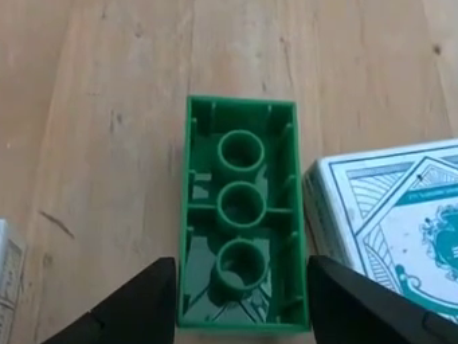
Okay, and how long is the green brick?
A: 0.04 m B: 0.06 m
B: 0.06 m
Give your best guess for how wide the green brick is. [meters] Roughly is fine.
0.03 m
Depth to the green brick, please.
A: 0.11 m B: 0.06 m C: 0.41 m D: 0.21 m
A: 0.11 m
dist the green brick at 242,285 to the teal-printed card deck at 433,215?
A: 0.06 m B: 0.12 m C: 0.03 m
A: 0.06 m
